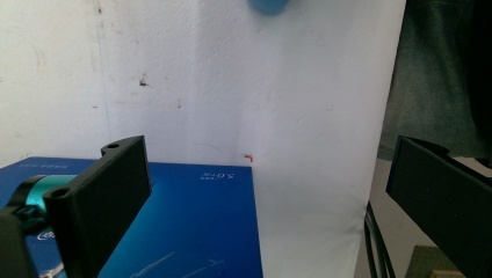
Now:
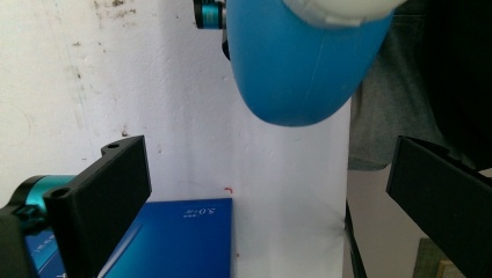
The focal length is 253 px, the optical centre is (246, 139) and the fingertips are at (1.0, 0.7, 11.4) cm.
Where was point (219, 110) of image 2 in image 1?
[250, 67]
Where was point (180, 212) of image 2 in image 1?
[197, 174]
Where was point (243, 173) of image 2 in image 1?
[266, 140]
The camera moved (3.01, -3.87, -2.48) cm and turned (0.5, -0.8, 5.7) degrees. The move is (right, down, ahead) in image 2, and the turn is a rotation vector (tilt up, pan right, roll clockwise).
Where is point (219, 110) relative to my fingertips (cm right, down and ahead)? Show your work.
Same point in image 1: (250, 67)
Lens distortion: small
With the camera's turn undone = (250, 67) rotated by (-0.5, 0.8, -5.7) degrees = (246, 69)
Shift in y = 69 - 110 = -41 px
Pixels from centre = 69 - 139 = -70 px
Depth = (focal length * move down - pixels from centre * move ahead) / shift = (253 * (-3.87) - (-70) * (-2.48)) / (-41) = (-979.11 - 173.6) / (-41) = -1152.71 / (-41) = 28.1 cm
Right of the camera = (x - centre x) * depth / focal length = (219 - 246) * 28.1 / 253 = -3.0 cm
Down from the camera = (y - centre y) * depth / focal length = (110 - 139) * 28.1 / 253 = -3.2 cm
From the fingertips = (right, down, depth) - fingertips = (-3.0, -3.2, 28.1) - (1.0, 0.7, 11.4) = (-4.0, -3.9, 16.7) cm
Would closing now pinch that exact spot? no
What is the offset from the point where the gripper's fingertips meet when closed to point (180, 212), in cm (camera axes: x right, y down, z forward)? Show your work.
Same point in image 1: (197, 174)
Lens distortion: small
With the camera's turn undone = (197, 174) rotated by (-0.5, 0.8, -5.7) degrees = (204, 181)
Shift in y = 181 - 212 = -31 px
Pixels from centre = 181 - 139 = 42 px
Depth = (focal length * move down - pixels from centre * move ahead) / shift = (253 * (-3.87) - 42 * (-2.48)) / (-31) = (-979.11 - (-104.16)) / (-31) = -874.95 / (-31) = 28.2 cm
Right of the camera ≈ -7.4 cm
Down from the camera ≈ 8.3 cm
From the fingertips = (right, down, depth) - fingertips = (-7.4, 8.3, 28.2) - (1.0, 0.7, 11.4) = (-8.4, 7.6, 16.8) cm
Would closing now pinch that exact spot? no
